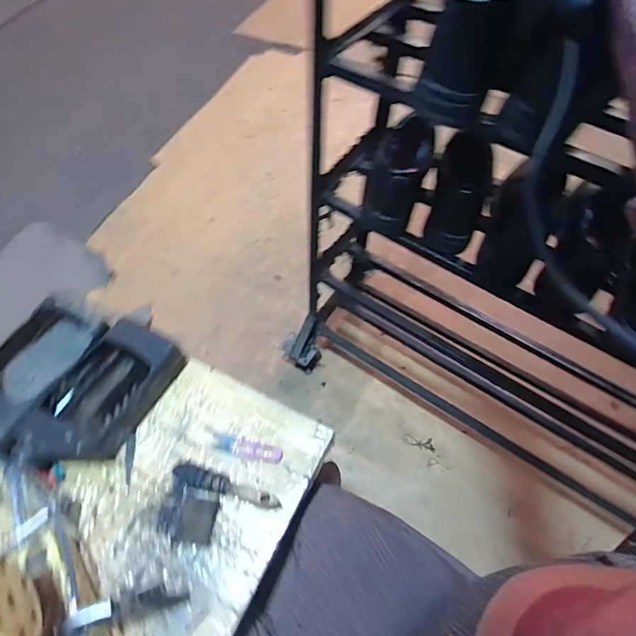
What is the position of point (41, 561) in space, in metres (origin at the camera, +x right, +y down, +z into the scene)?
(-0.299, 0.264, 0.469)

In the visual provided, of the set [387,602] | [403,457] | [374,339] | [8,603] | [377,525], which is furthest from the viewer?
[374,339]

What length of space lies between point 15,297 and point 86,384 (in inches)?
36.64

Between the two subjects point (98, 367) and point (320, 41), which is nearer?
point (320, 41)

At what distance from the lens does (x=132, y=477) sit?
0.57m

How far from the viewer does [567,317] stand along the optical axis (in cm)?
65.2

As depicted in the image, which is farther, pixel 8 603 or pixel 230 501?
pixel 230 501

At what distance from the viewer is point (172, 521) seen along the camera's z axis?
54.3cm

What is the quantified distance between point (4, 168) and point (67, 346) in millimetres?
1436

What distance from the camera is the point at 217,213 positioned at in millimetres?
1495

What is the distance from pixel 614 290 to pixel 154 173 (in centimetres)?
154.2

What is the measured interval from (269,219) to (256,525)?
114.5 cm

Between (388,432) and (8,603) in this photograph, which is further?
(388,432)

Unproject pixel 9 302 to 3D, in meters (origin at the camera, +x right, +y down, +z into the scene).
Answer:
(-0.933, -0.047, 1.308)

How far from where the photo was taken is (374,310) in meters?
1.21

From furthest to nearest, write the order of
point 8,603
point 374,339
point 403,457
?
point 374,339 → point 403,457 → point 8,603

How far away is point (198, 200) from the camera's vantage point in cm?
152.9

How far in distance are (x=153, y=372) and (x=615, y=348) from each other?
0.65 m

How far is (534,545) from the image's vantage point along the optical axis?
1020mm

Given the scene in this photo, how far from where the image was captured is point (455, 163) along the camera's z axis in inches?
25.06

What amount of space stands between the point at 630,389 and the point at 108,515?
88.6 centimetres

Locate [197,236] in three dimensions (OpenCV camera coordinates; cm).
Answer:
(-40.9, -27.9, 146.4)

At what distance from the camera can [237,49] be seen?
2.23 m
